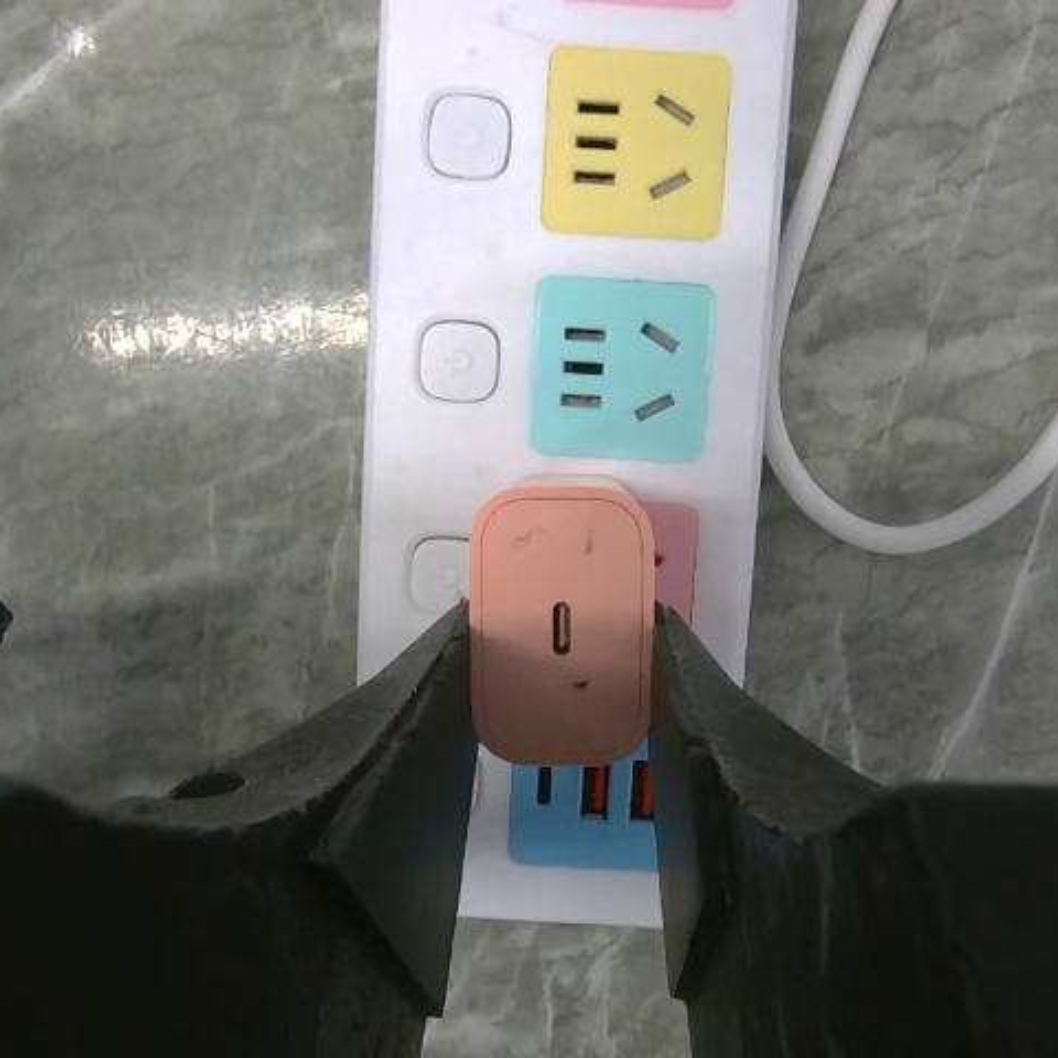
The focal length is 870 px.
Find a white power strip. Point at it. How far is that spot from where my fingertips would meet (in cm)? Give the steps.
Where the fingertips would meet: pixel (562, 632), depth ~ 14.9 cm
White power strip: pixel (569, 192), depth ~ 16.2 cm
Ahead = object depth - fingertip depth = 16.2 - 14.9 = 1.3 cm
Right of the fingertips ~ 0.1 cm
Down from the fingertips ~ -8.1 cm
Total distance = sqrt(ahead**2 + right**2 + down**2) = sqrt(1.3**2 + 0.1**2 + (-8.1)**2) = 8.2 cm
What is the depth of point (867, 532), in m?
0.20
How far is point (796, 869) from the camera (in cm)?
4.5
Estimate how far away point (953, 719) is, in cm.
20.4
